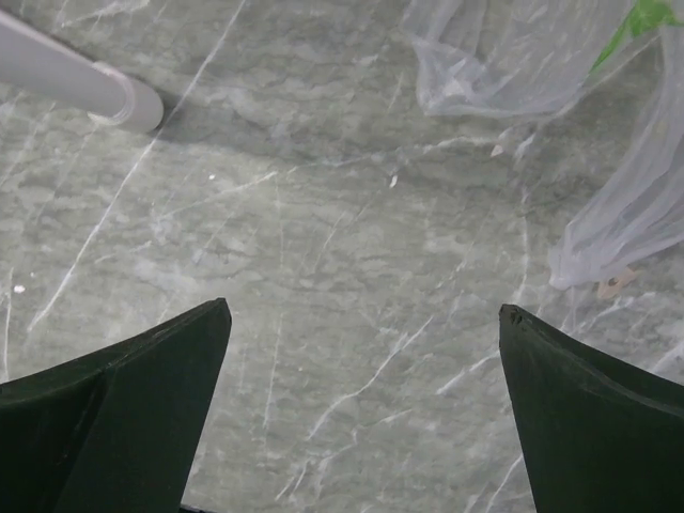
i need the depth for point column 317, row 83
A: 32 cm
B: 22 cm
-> A: 32 cm
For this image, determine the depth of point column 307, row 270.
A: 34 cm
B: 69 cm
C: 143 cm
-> A: 34 cm
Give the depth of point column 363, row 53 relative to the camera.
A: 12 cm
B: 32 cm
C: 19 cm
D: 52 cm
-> B: 32 cm
